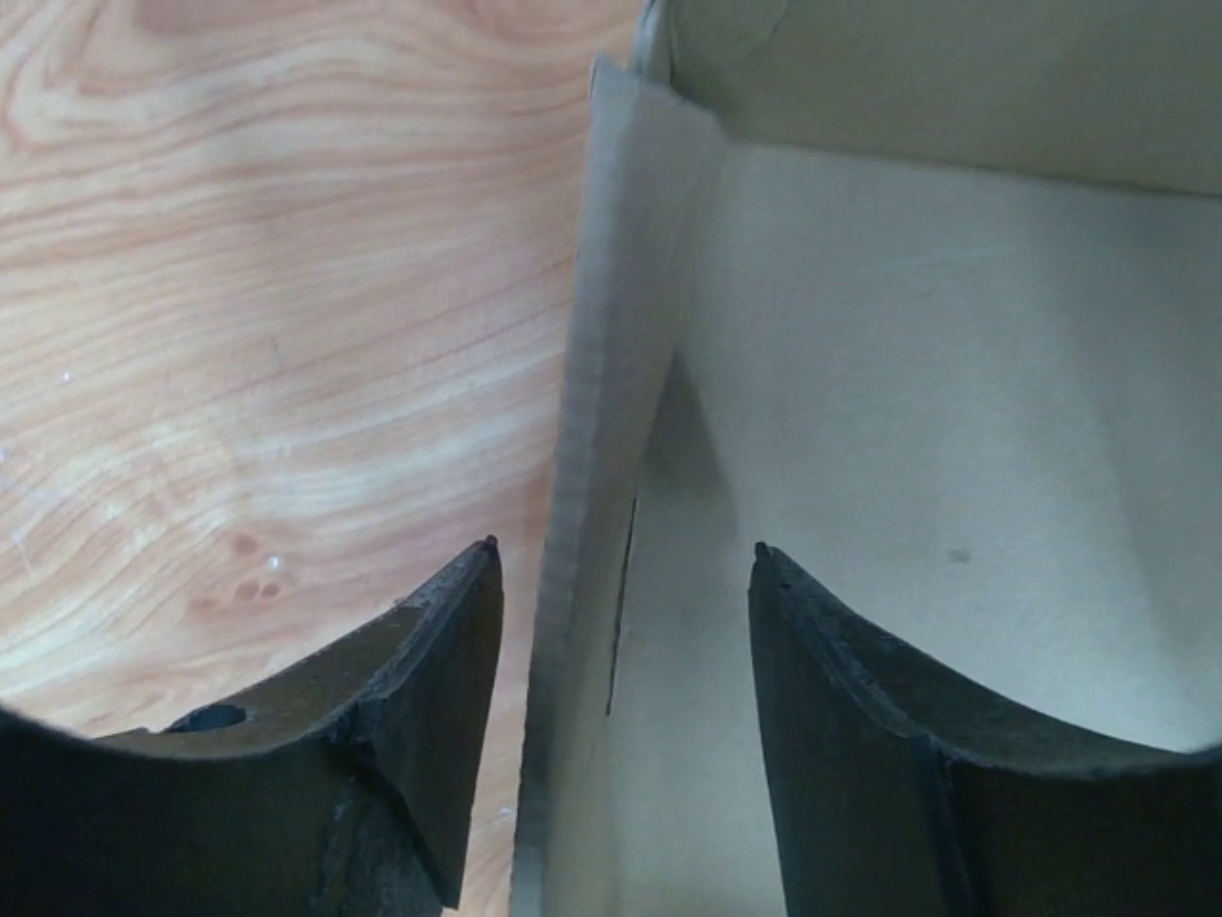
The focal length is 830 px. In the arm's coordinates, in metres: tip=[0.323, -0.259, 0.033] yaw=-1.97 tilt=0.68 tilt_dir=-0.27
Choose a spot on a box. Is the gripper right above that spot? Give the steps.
Box: pixel (997, 344)
Where the gripper would land: (632, 543)
Offset right in the image: about 0.067 m
Offset up in the image: about 0.040 m
Image right, in the arm's axes = (cos(yaw), sin(yaw)) = (cos(-1.97), sin(-1.97)) = (-0.389, -0.921)
Image up, in the arm's axes = (-sin(yaw), cos(yaw)) = (0.921, -0.389)
Move = offset right * image right + offset up * image up = 0.067 * (-0.389, -0.921) + 0.040 * (0.921, -0.389) = (0.011, -0.077) m
Target = tip + move = (0.323, -0.259) + (0.011, -0.077) = (0.334, -0.336) m
Length of the move = sqrt(0.011^2 + (-0.077)^2) = 0.078 m
Lined up (within 0.02 m)? 0.078 >= 0.02, so no
